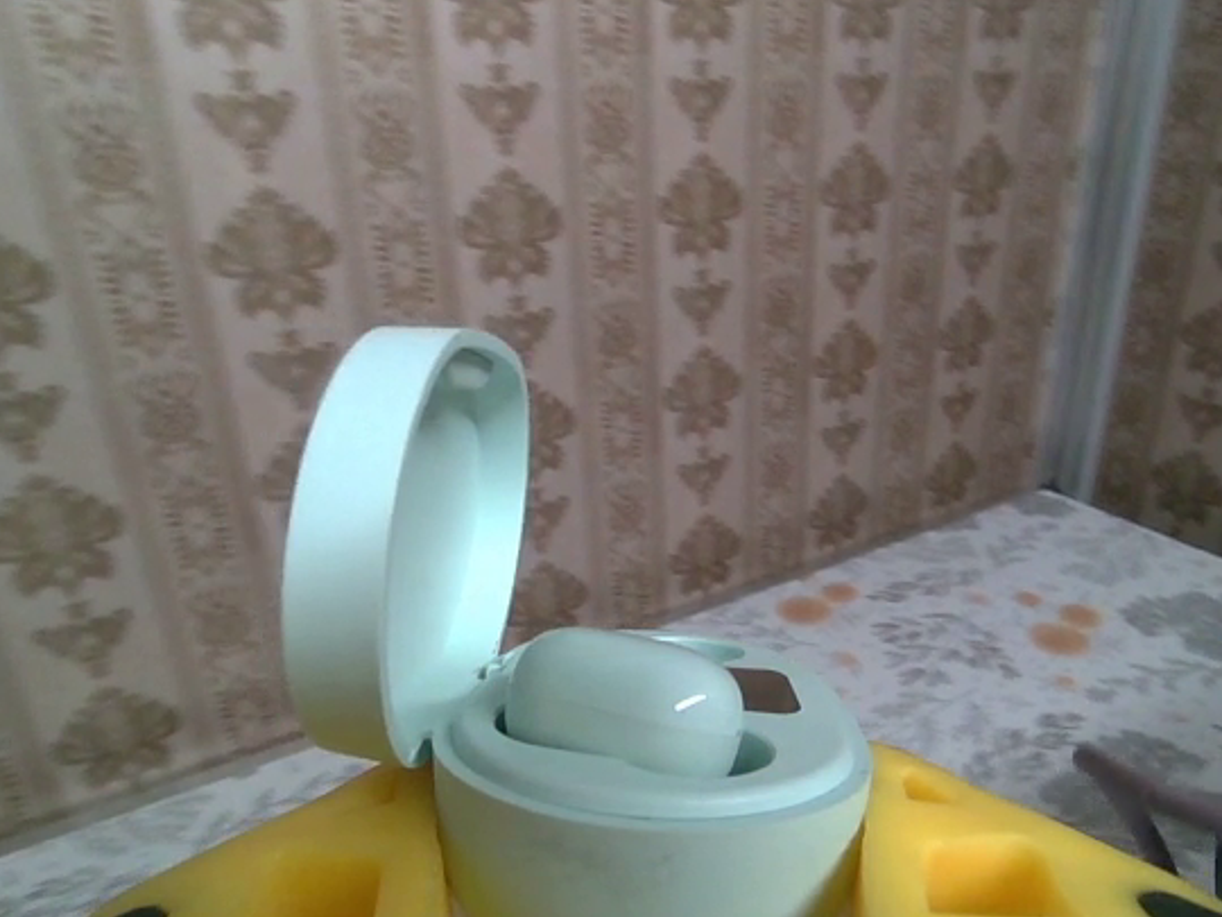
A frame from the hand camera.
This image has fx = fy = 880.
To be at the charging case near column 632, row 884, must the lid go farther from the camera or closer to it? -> closer
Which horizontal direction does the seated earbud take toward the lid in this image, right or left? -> left
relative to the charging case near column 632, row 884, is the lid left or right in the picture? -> left
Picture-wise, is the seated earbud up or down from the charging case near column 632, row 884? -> up
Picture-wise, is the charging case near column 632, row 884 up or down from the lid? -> down
